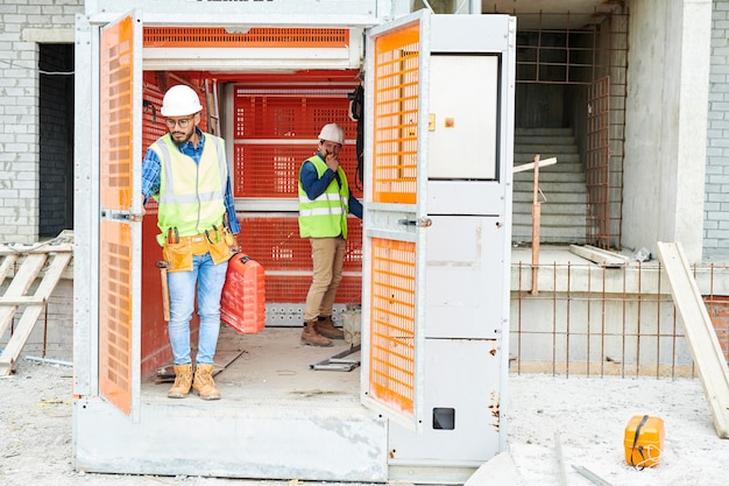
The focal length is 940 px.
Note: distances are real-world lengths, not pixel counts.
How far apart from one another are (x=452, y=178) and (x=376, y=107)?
2.00 feet

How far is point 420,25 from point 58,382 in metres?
5.09

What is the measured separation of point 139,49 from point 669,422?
454 centimetres

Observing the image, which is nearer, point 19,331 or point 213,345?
point 213,345

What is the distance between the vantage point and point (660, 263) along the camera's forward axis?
861 centimetres

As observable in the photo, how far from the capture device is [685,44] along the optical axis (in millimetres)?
9258

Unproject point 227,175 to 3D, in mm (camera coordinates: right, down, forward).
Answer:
(-893, -441, 6145)

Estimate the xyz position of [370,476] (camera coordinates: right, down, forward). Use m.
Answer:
(0.04, 1.38, 5.58)

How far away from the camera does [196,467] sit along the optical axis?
5633mm

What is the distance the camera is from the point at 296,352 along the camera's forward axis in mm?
7508

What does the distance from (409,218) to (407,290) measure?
0.40 metres

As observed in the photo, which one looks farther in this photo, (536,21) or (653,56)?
(536,21)

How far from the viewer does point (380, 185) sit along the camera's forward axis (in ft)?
18.0

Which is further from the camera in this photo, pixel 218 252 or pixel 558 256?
pixel 558 256

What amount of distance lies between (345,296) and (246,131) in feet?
5.78

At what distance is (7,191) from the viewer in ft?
35.9

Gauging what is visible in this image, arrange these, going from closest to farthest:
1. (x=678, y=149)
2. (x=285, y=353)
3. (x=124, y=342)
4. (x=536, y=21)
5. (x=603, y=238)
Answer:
(x=124, y=342) → (x=285, y=353) → (x=678, y=149) → (x=603, y=238) → (x=536, y=21)

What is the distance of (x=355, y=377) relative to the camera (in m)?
6.61

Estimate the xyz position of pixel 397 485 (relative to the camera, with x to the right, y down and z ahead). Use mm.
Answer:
(197, 1435, 5582)

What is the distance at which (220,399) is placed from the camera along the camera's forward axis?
19.0 feet

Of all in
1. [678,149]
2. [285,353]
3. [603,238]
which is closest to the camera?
[285,353]

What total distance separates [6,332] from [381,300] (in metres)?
5.70

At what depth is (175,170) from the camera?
229 inches
